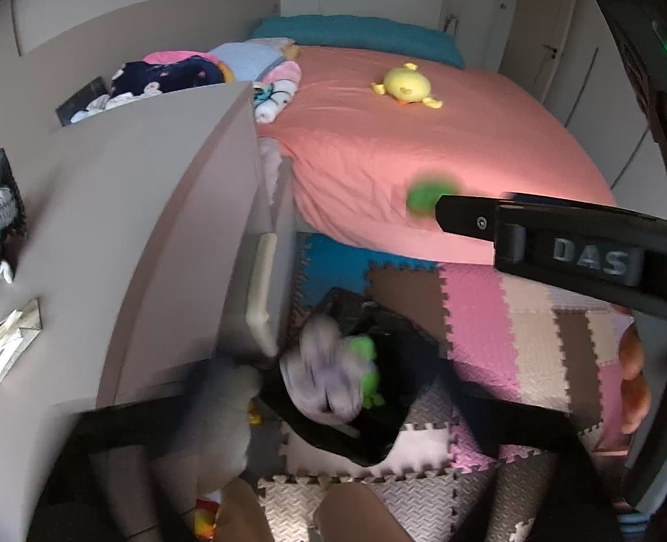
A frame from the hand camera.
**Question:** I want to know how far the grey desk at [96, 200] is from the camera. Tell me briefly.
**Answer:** The range from the camera to the grey desk at [96, 200] is 6.8 inches.

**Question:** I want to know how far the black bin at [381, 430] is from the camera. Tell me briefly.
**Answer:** The range from the camera to the black bin at [381, 430] is 24.5 inches.

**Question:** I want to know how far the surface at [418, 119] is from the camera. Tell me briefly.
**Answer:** The range from the camera to the surface at [418, 119] is 31.8 inches.

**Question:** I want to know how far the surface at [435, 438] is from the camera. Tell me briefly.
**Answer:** The range from the camera to the surface at [435, 438] is 28.1 inches.

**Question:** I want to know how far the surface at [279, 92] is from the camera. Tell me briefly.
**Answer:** The range from the camera to the surface at [279, 92] is 29.0 inches.

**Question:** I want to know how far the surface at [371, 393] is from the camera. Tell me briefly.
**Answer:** The range from the camera to the surface at [371, 393] is 28.4 inches.

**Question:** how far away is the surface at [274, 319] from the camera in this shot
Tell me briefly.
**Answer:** From the lens, the surface at [274, 319] is about 23.6 inches away.

